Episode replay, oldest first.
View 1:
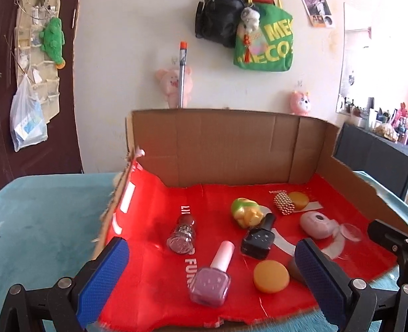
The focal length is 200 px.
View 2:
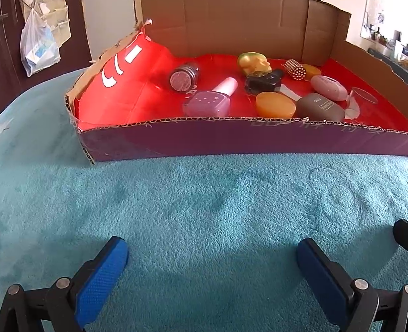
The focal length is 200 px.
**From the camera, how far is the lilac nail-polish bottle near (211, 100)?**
0.167 m.

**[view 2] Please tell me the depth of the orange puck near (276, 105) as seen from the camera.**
0.167 m.

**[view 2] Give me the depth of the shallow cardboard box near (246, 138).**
0.135 m.

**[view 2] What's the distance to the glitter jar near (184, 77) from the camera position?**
0.207 m.

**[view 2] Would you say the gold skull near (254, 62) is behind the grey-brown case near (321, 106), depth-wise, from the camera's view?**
Yes.

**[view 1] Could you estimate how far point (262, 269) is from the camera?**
0.180 m.

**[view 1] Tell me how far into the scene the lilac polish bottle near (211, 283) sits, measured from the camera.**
0.165 m.

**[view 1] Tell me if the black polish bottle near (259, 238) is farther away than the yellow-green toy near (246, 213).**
No.

